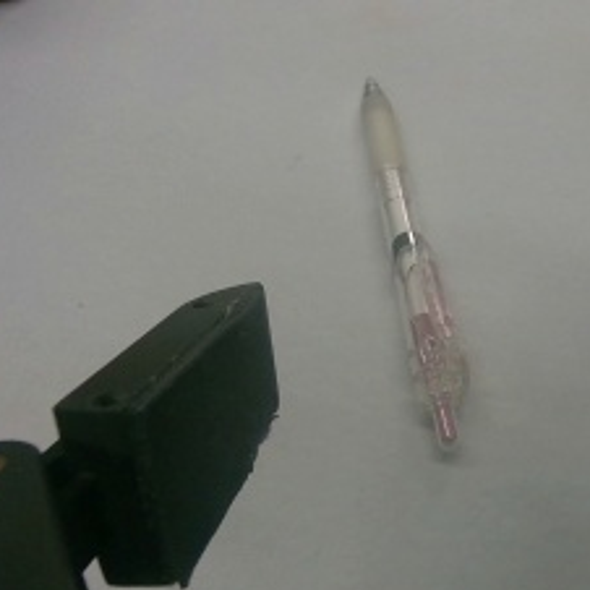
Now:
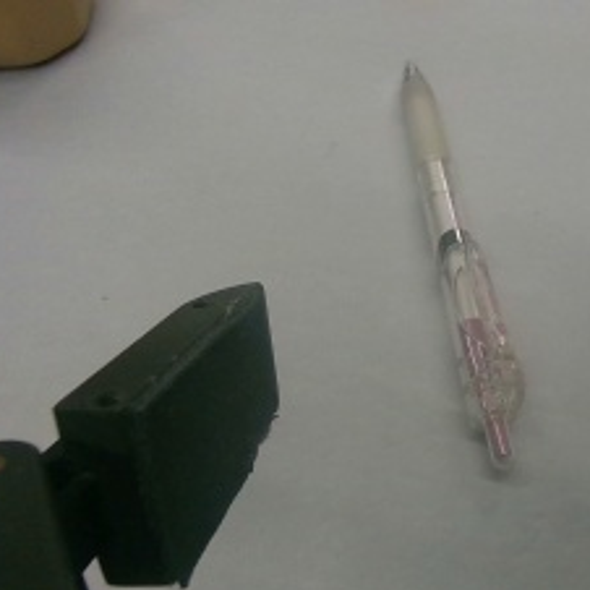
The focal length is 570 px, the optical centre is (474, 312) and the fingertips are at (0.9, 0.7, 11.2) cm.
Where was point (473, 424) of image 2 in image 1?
[422, 410]
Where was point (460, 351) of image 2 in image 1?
[411, 344]
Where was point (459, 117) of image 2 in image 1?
[416, 128]
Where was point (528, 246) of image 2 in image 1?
[478, 246]
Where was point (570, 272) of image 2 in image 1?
[518, 270]
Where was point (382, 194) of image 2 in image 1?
[342, 201]
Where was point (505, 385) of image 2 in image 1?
[450, 373]
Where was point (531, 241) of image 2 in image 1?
[481, 241]
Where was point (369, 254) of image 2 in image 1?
[328, 257]
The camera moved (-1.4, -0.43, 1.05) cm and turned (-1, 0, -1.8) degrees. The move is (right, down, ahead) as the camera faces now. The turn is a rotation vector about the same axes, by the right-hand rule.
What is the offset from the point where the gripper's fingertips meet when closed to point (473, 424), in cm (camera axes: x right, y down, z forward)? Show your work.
Same point in image 1: (422, 410)
Lens distortion: small
Corrected for the turn = (422, 410) rotated by (1, 0, 1.8) degrees = (419, 398)
Shift in x = 419 - 473 = -54 px
Pixels from centre = 419 - 474 = -55 px
Depth = (focal length * move right - pixels from centre * move ahead) / shift = (570 * (-1.4) - (-55) * 1.05) / (-54) = (-798 - (-57.75)) / (-54) = -740.25 / (-54) = 13.7 cm
Right of the camera = (x - centre x) * depth / focal length = (473 - 474) * 13.7 / 570 = 0.0 cm
Down from the camera = (y - centre y) * depth / focal length = (424 - 312) * 13.7 / 570 = 2.7 cm
Offset = (right, down, depth) - fingertips = (0.0, 2.7, 13.7) - (0.9, 0.7, 11.2) = (-0.9, 2.0, 2.5) cm
If I closed now, would that point be between the fingertips? no
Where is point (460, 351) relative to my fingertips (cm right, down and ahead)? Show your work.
Same point in image 1: (411, 344)
Lens distortion: small
Corrected for the turn = (411, 344) rotated by (1, 0, 1.8) degrees = (410, 332)
Shift in x = 410 - 460 = -50 px
Pixels from centre = 410 - 474 = -64 px
Depth = (focal length * move right - pixels from centre * move ahead) / shift = (570 * (-1.4) - (-64) * 1.05) / (-50) = (-798 - (-67.2)) / (-50) = -730.8 / (-50) = 14.6 cm
Right of the camera = (x - centre x) * depth / focal length = (460 - 474) * 14.6 / 570 = -0.4 cm
Down from the camera = (y - centre y) * depth / focal length = (351 - 312) * 14.6 / 570 = 1.0 cm
Offset = (right, down, depth) - fingertips = (-0.4, 1.0, 14.6) - (0.9, 0.7, 11.2) = (-1.3, 0.3, 3.4) cm
If I closed now, would that point be between the fingertips? no
